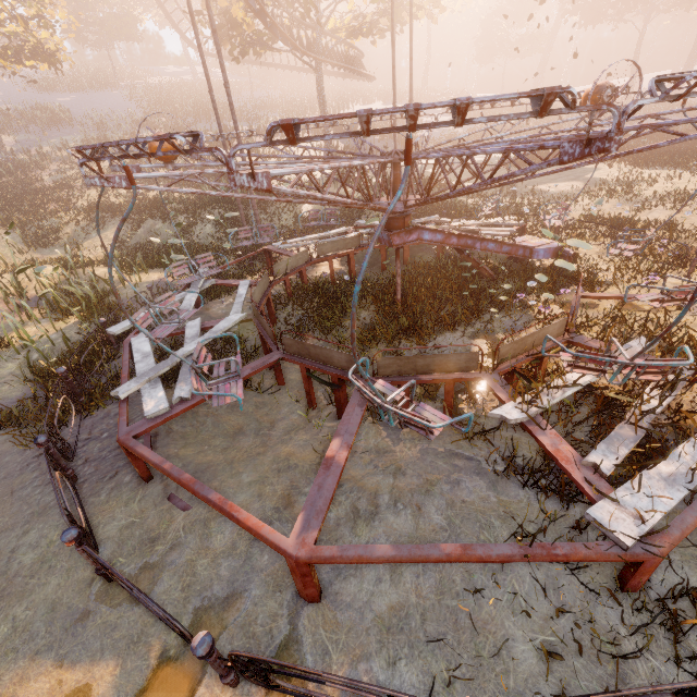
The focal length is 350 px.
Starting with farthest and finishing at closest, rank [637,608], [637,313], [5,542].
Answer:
[637,313] > [5,542] > [637,608]

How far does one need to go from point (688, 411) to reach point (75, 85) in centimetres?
6665

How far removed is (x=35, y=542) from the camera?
4.58 meters

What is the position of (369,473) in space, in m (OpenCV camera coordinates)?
(0.31, 1.79, 5.01)

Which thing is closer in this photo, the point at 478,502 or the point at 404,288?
the point at 478,502

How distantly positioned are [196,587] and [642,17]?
8912 centimetres

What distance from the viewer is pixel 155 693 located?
127 inches

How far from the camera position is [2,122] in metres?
33.5

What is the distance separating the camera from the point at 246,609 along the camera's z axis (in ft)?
12.2

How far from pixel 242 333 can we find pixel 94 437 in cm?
374

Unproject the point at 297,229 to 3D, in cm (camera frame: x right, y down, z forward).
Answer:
(-248, -583, 1705)

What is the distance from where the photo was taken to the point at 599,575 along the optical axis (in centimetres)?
347

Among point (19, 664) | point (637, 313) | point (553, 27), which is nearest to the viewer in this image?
point (19, 664)

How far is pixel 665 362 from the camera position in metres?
3.59

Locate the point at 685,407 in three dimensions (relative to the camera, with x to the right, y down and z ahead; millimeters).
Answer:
(5055, 890, 5227)

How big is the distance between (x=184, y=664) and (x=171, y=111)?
48.4m

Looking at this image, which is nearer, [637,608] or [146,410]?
[637,608]

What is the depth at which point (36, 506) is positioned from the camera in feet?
16.5

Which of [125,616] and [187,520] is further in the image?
[187,520]

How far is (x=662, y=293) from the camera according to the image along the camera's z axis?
543 centimetres

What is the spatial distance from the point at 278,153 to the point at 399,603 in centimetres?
2946

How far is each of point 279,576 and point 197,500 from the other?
1.76 meters

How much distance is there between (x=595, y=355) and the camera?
377cm
